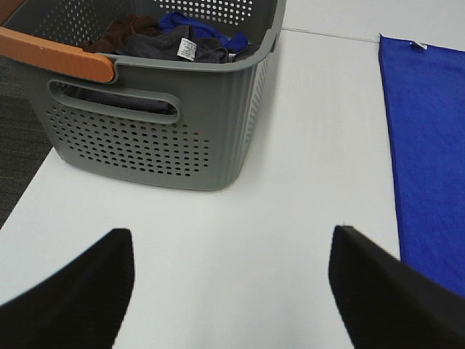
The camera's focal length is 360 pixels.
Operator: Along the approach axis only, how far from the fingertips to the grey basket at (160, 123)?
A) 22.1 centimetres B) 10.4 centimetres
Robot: A
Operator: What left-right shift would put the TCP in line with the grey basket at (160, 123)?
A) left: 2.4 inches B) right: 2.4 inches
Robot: A
